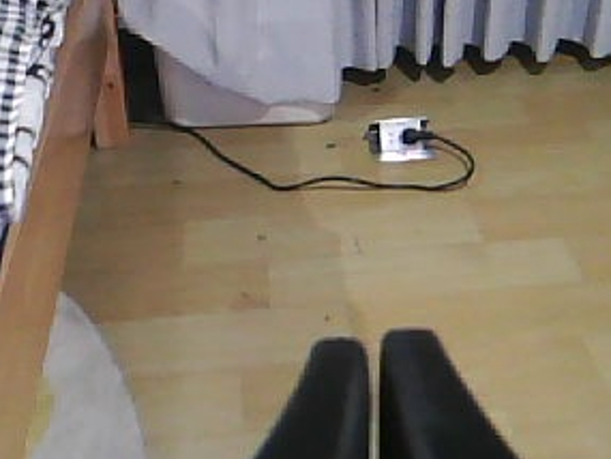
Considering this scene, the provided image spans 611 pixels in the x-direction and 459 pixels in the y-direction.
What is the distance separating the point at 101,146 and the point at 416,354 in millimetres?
1974

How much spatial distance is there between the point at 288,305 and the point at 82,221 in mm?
429

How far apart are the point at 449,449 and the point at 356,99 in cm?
212.4

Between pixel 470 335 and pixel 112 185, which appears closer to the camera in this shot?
pixel 470 335

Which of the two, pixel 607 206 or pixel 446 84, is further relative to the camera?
pixel 446 84

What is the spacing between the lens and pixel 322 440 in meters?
0.09

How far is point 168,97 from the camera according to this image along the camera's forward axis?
2059mm

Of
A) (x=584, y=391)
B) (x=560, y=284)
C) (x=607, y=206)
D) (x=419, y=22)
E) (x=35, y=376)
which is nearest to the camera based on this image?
(x=35, y=376)

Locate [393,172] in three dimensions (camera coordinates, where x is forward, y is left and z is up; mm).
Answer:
(1951, -163, 104)

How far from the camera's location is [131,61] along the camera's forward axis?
2.07 meters

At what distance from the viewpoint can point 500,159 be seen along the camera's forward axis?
197.9cm

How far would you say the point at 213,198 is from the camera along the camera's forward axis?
1894 millimetres

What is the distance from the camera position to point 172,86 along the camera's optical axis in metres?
2.04

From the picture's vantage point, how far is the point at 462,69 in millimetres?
2303

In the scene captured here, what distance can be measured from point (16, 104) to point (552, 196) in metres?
1.11

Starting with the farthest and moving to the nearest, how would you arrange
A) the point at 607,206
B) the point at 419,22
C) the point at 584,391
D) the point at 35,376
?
the point at 419,22
the point at 607,206
the point at 584,391
the point at 35,376

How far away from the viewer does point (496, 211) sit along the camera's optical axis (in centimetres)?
183.9

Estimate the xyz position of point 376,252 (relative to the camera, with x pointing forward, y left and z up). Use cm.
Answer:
(175.0, -11.7, -3.8)

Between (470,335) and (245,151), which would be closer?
(470,335)

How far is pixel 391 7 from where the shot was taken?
2.14m

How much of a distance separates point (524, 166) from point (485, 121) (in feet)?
0.61

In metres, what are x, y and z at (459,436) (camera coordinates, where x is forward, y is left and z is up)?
(0.095, -0.014, -0.018)

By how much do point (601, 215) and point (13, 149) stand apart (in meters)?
1.12
